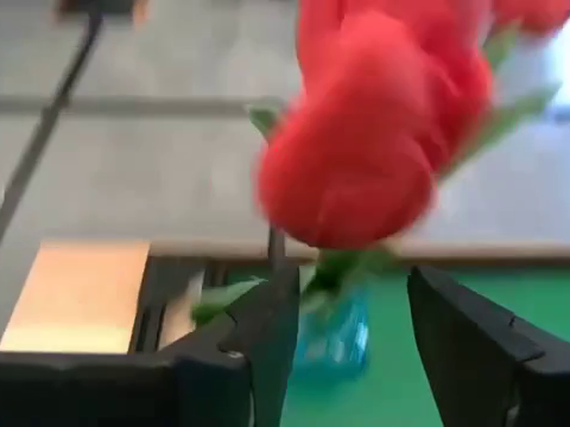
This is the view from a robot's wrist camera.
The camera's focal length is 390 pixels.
- From this vantage point, how far off is the spot at (215, 209)?
- 4.8 feet
- depth check: the spot at (182, 18) vs the spot at (353, 319), which is farther
- the spot at (182, 18)
- Checking: how far is the spot at (495, 223) from my camera right now?
- 4.9 feet
- Hey, which is nearer the camera, the spot at (0, 382) or the spot at (6, 18)?
- the spot at (0, 382)
- If I'm looking through this camera, how far away is the spot at (122, 155)?
- 5.2 feet
- Using depth, how far is the spot at (215, 209) from the spot at (495, 223)?
- 3.6 feet
